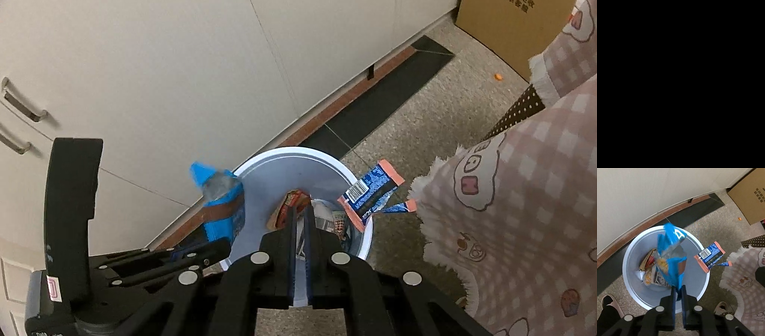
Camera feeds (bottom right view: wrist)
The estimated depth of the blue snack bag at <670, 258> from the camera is one hundred nine millimetres.
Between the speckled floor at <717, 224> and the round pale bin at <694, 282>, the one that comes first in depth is the round pale bin.
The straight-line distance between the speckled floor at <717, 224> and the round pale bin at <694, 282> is five hundred thirty-seven millimetres.
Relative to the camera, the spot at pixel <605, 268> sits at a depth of four hundred nine millimetres.
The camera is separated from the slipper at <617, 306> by three hundred sixty-six millimetres.
